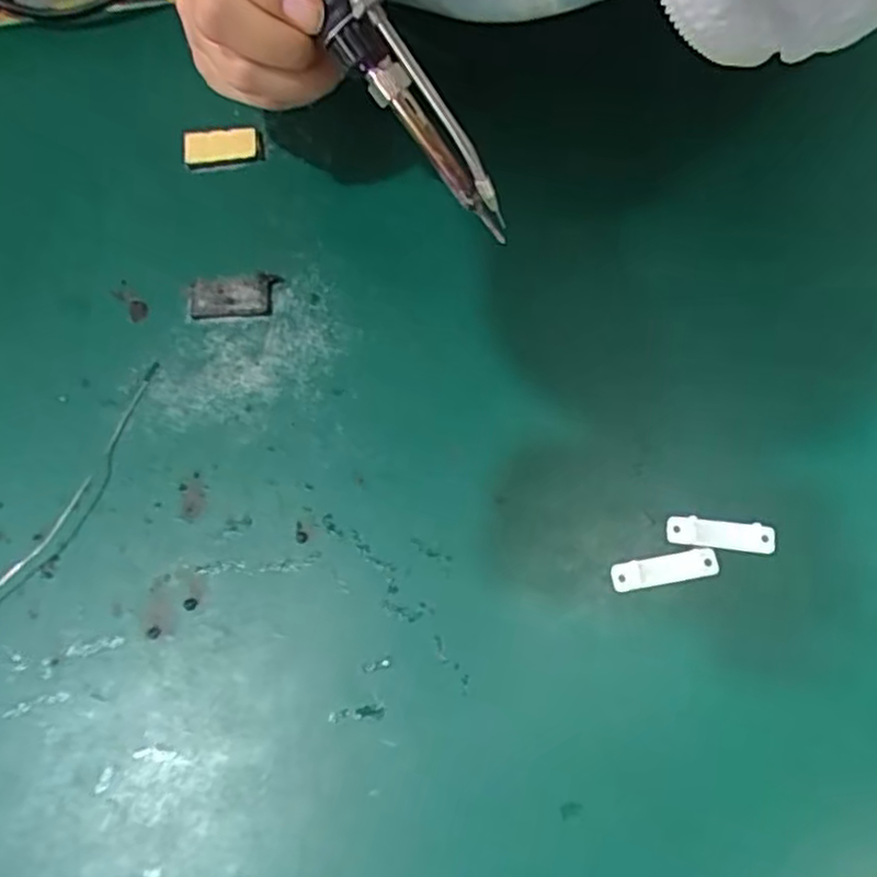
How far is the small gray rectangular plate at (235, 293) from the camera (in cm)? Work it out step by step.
Edge pixels: (190, 287), (282, 282)
Actual size ≈ 3.6 cm
Size in the image = √((282 − 190)² + (287 − 282)²) = 92 px
Focal length ≈ 750 px
Depth = focal length × actual size ÷ size in the image = 750 × 3.6 ÷ 92 = 29.3 cm
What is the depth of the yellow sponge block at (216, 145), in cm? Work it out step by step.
Edge pixels: (183, 148), (257, 142)
Actual size ≈ 3.2 cm
Size in the image = √((257 − 183)² + (148 − 142)²) = 74 px
Depth = focal length × actual size ÷ size in the image = 750 × 3.2 ÷ 74 = 32.4 cm
